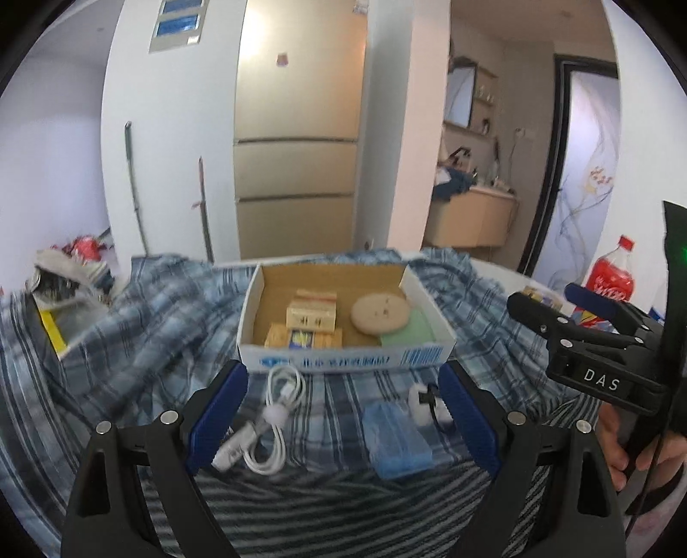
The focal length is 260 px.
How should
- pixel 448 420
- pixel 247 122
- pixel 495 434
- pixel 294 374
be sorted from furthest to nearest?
pixel 247 122, pixel 294 374, pixel 448 420, pixel 495 434

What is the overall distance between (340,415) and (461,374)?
0.573ft

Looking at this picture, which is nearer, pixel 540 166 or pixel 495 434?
pixel 495 434

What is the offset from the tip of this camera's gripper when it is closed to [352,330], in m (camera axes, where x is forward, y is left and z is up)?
(0.213, -0.012, -0.018)

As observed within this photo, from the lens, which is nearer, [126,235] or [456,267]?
[456,267]

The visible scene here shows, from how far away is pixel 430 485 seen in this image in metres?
0.151

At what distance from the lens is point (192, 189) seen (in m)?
1.301

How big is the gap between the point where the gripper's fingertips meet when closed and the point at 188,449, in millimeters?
87

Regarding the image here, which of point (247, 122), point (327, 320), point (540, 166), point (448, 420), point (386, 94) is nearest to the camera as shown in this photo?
point (448, 420)

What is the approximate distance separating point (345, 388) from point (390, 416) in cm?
7.2

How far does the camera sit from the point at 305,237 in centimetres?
117.8

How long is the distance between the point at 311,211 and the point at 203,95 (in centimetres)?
99.1

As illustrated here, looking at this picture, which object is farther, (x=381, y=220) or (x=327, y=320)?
(x=381, y=220)

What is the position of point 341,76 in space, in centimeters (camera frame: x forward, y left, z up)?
(82.8, 0.6, 87.9)

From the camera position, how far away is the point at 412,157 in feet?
3.945

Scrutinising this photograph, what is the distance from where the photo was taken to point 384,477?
16.2 centimetres

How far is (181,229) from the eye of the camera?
139.8 centimetres

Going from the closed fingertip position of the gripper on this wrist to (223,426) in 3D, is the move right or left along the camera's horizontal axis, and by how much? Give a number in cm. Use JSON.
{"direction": "left", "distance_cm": 4.3}

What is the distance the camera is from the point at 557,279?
4.998 feet

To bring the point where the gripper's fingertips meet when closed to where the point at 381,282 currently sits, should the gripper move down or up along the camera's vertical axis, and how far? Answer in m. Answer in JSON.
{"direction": "up", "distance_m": 0.047}

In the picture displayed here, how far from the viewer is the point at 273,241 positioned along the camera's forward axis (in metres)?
1.139

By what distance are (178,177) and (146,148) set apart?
0.300 meters

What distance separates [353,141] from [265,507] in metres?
1.184

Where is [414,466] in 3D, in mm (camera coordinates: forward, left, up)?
(162, -54, -134)

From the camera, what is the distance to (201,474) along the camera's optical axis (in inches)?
5.24

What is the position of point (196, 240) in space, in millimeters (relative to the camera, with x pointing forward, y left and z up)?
(1470, 929, 313)

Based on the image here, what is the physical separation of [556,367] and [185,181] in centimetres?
169.8
